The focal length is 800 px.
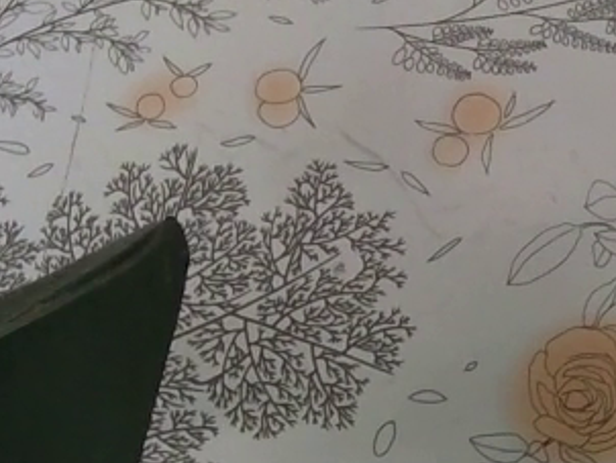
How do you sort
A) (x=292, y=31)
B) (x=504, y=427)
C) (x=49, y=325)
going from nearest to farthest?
(x=49, y=325) → (x=504, y=427) → (x=292, y=31)

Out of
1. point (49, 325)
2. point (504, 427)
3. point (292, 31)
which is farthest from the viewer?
point (292, 31)

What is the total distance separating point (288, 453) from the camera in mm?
175

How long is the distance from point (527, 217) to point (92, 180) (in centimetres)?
10.0

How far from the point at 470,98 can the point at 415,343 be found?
0.191ft

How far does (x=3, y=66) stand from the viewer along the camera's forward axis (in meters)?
0.203

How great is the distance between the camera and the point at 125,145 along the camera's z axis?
19.5 cm

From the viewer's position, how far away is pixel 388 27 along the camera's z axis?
192 mm

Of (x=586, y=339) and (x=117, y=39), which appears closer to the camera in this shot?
(x=586, y=339)

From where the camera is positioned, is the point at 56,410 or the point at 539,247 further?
the point at 539,247

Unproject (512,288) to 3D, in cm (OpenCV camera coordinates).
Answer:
(4.5, 1.3, 17.5)

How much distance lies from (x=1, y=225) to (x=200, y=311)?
0.165 feet

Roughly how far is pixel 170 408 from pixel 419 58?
96mm

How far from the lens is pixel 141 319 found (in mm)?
138

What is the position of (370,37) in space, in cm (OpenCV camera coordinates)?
(1.5, -4.7, 19.2)

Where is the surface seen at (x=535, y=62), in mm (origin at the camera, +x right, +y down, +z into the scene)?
(55, -41, 185)

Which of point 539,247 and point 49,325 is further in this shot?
point 539,247

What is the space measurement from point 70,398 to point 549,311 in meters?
0.102

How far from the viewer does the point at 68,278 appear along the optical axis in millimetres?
122

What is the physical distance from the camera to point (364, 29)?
0.633ft

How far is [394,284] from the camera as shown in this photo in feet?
0.588

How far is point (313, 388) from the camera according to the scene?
6.97 inches

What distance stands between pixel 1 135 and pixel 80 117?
19mm
